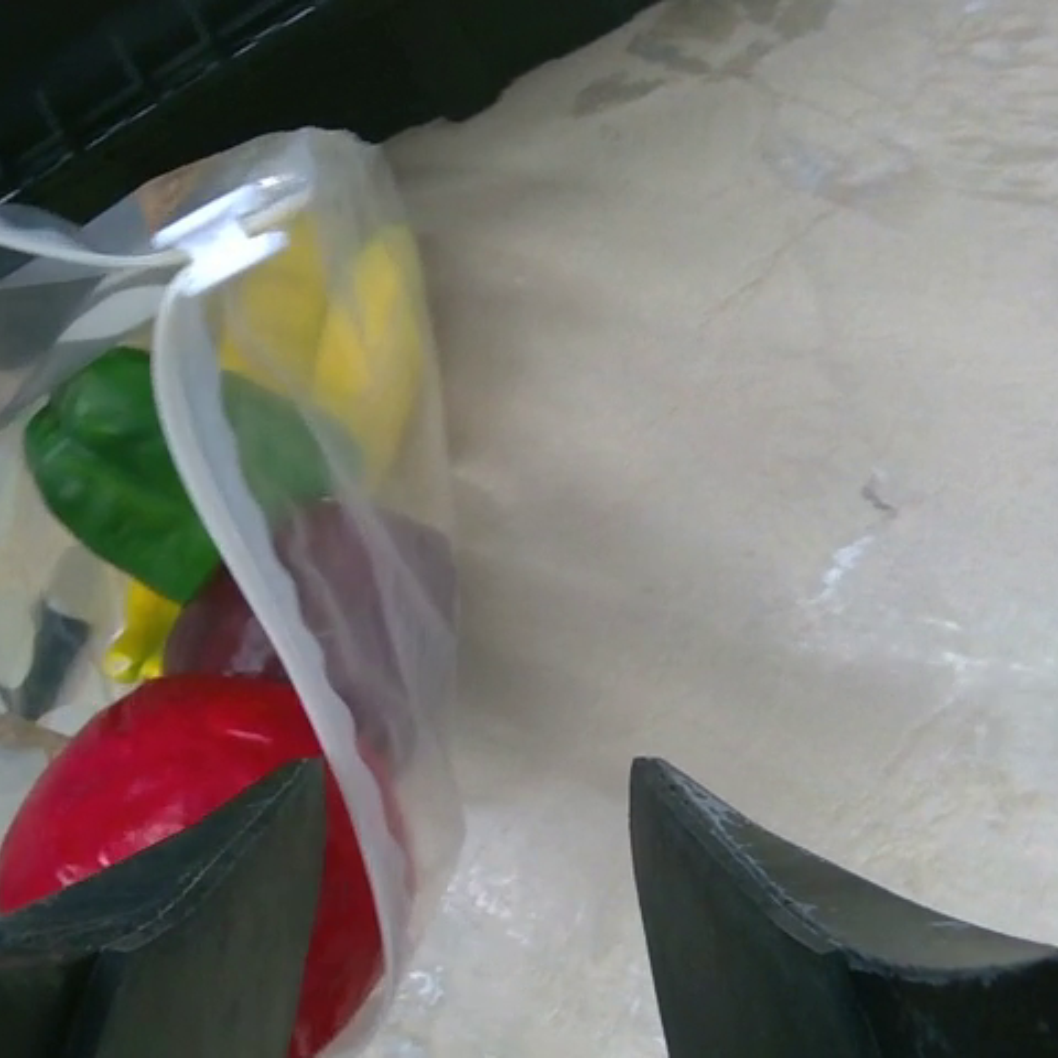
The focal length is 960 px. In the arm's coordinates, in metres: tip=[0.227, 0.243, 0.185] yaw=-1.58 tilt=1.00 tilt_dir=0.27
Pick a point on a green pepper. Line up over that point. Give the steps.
Green pepper: at (100, 463)
Where the gripper would land: (685, 757)
Gap right in the image ~ -0.108 m
Gap up in the image ~ 0.070 m
Image right, in the arm's axes = (cos(yaw), sin(yaw)) = (cos(-1.58), sin(-1.58)) = (-0.009, -1.000)
Image up, in the arm's axes = (-sin(yaw), cos(yaw)) = (1.000, -0.009)
Move = gap right * image right + gap up * image up = -0.108 * (-0.009, -1.000) + 0.070 * (1.000, -0.009) = (0.071, 0.107) m
Target = tip + move = (0.227, 0.243) + (0.071, 0.107) = (0.298, 0.350) m
Length of the move = sqrt(0.071**2 + 0.107**2) = 0.128 m
Lined up to begin with (within 0.02 m)? 0.128 >= 0.02, so no
